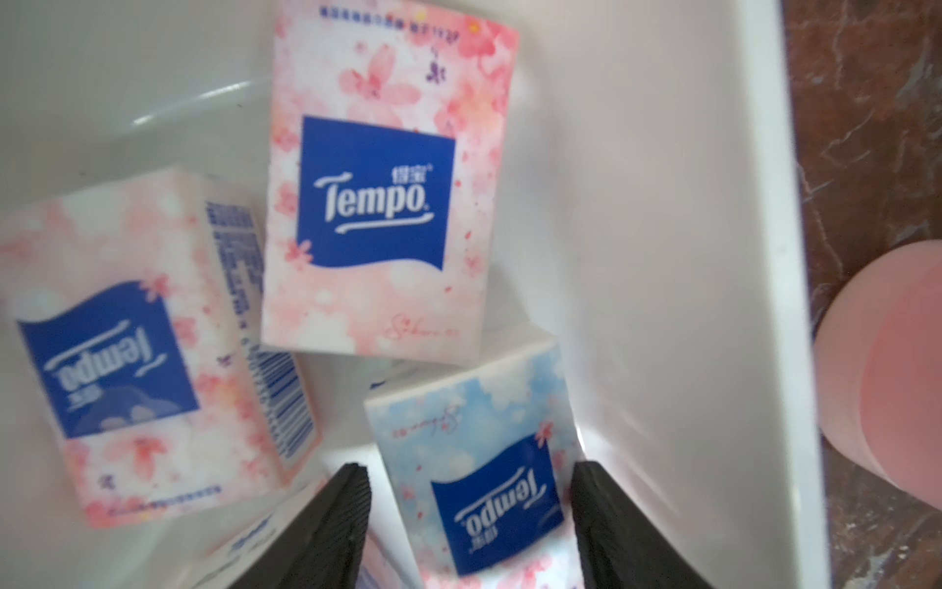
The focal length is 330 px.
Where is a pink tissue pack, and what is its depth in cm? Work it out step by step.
Position in the image: (390, 91)
Opposite edges: (270, 168), (495, 188)
Span in pixels = √((495 − 270)² + (188 − 168)²) = 226 px
Actual span ≈ 4.9 cm
Distance = focal length × actual span / span in pixels = 330 × 4.9 / 226 = 7.2 cm
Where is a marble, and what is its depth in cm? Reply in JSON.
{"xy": [858, 142], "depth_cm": 11.4}
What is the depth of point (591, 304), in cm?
9.7
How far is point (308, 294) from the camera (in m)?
0.074
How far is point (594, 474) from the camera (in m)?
0.085
